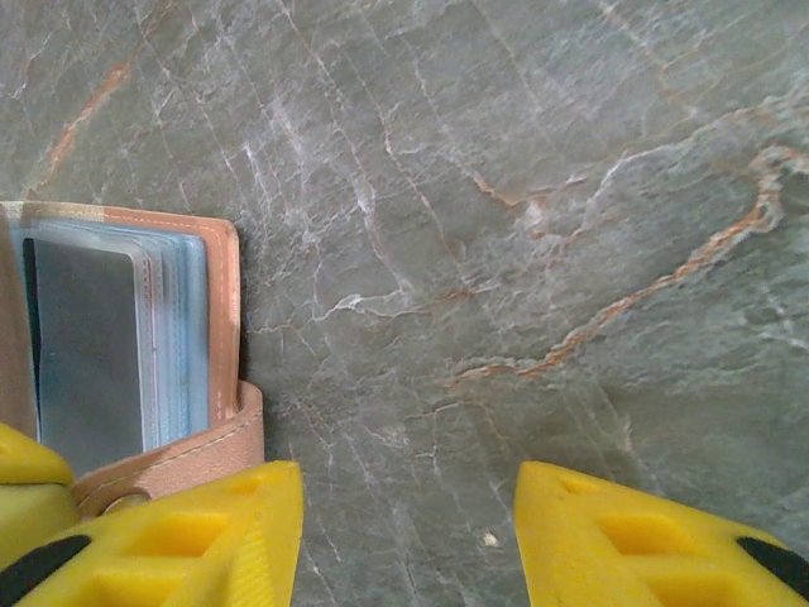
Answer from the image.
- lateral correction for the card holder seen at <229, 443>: left 1.5 inches
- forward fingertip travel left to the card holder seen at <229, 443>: 0.5 inches
